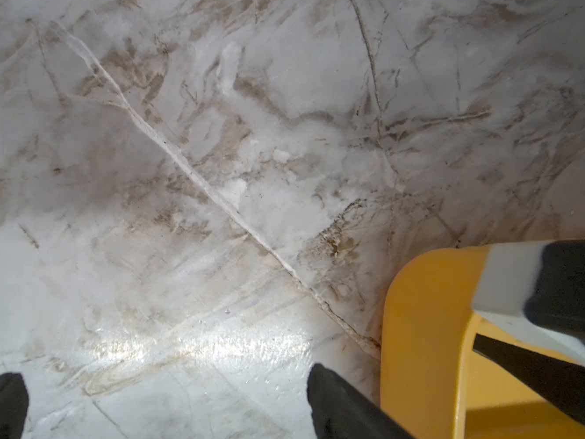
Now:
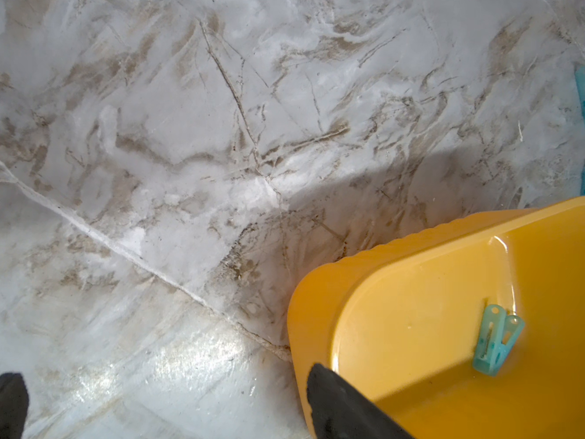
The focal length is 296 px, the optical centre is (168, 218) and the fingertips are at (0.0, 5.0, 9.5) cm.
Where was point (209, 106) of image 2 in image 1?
[339, 60]
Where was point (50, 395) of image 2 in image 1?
[125, 331]
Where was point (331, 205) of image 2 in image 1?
[452, 196]
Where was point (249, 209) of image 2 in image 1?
[360, 182]
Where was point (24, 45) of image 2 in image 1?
out of view
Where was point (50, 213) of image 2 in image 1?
[155, 147]
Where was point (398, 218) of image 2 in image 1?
[525, 226]
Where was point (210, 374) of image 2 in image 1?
[286, 349]
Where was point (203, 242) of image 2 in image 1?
[305, 209]
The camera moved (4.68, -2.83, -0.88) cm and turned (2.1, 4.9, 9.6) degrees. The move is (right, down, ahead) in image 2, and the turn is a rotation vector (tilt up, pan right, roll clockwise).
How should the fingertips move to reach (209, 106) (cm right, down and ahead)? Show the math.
In image 1: (339, 60)
Lens distortion: small
With the camera's turn undone = (339, 60) rotated by (-2.1, -4.9, -9.6) degrees = (278, 57)
Parallax in x = 278 - 209 = 69 px
Pixels from centre = 278 - 168 = 110 px
Depth = (focal length * move right - pixels from centre * move ahead) / parallax = (296 * 4.68 - 110 * (-0.88)) / 69 = (1385.28 - (-96.8)) / 69 = 1482.08 / 69 = 21.5 cm
Right of the camera ~ 3.0 cm
Down from the camera ~ -7.7 cm
Offset = (right, down, depth) - fingertips = (3.0, -7.7, 21.5) - (0.0, 5.0, 9.5) = (3.0, -12.7, 12.0) cm
Would the fingertips close on that exact spot? no
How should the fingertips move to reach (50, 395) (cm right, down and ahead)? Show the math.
In image 1: (125, 331)
Lens distortion: small
With the camera's turn undone = (125, 331) rotated by (-2.1, -4.9, -9.6) degrees = (119, 353)
Parallax in x = 119 - 50 = 69 px
Pixels from centre = 119 - 168 = -49 px
Depth = (focal length * move right - pixels from centre * move ahead) / parallax = (296 * 4.68 - (-49) * (-0.88)) / 69 = (1385.28 - 43.12) / 69 = 1342.16 / 69 = 19.5 cm
Right of the camera ~ -7.8 cm
Down from the camera ~ 10.9 cm
Offset = (right, down, depth) - fingertips = (-7.8, 10.9, 19.5) - (0.0, 5.0, 9.5) = (-7.8, 5.9, 10.0) cm
Would the fingertips close on that exact spot? no
